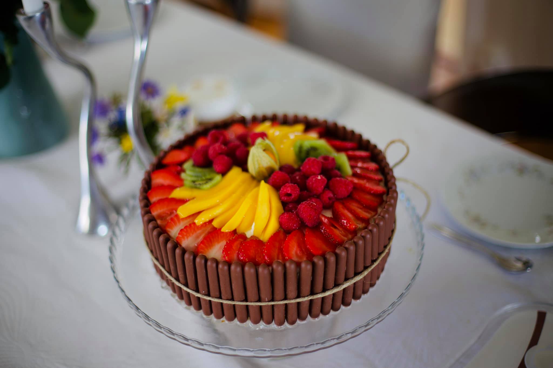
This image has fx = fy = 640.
| the mango slice at pixel column 213, row 198 aperture needed | 0.6 inches |
| the mango slice at pixel column 213, row 198 distance to camera | 25.1 inches |
| the glass cake stand breadth | 10.9 inches |
| which nearer the silver spoon vs the twine string around cake at pixel column 277, row 302 | The twine string around cake |
| the fruit cake at pixel column 270, row 216 breadth | 9.7 inches |
